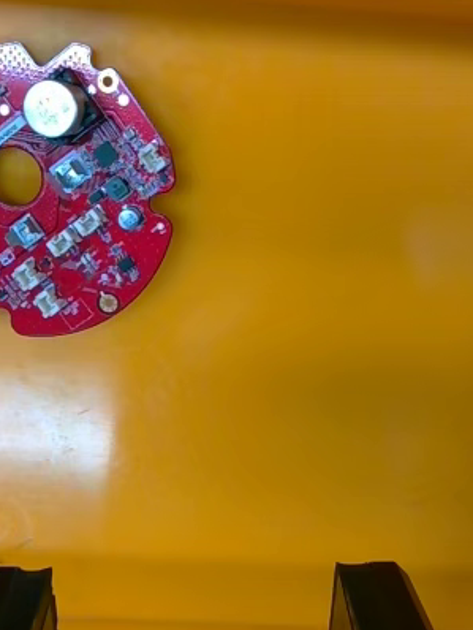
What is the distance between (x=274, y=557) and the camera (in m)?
0.278

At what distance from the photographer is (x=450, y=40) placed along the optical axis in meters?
0.190

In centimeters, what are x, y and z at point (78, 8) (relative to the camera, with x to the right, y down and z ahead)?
(-4.7, -9.2, 18.0)

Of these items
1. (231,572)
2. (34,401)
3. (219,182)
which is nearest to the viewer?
(219,182)

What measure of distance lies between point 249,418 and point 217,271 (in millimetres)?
63

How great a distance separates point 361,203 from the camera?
8.29 inches

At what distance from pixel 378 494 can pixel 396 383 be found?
0.178 ft

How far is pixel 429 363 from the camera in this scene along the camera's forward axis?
23.9 centimetres

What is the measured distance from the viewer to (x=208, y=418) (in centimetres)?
24.5

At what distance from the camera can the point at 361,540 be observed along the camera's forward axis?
0.276 metres

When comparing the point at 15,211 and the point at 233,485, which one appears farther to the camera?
the point at 233,485

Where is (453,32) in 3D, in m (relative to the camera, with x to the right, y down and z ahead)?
(0.066, -0.086, 0.189)

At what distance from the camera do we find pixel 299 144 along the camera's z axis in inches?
7.91

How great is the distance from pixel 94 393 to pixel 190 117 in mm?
109

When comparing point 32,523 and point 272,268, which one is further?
point 32,523

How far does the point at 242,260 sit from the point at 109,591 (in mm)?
169

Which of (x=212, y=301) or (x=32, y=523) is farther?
(x=32, y=523)

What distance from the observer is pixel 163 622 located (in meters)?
0.293

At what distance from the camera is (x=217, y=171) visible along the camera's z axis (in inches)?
7.99

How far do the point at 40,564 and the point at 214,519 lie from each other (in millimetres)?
81

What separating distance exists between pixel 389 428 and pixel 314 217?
3.69 inches

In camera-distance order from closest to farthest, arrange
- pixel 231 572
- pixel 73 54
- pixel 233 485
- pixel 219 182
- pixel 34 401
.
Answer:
pixel 73 54, pixel 219 182, pixel 34 401, pixel 233 485, pixel 231 572

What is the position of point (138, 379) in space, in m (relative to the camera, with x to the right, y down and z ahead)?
(-0.037, 0.024, 0.235)
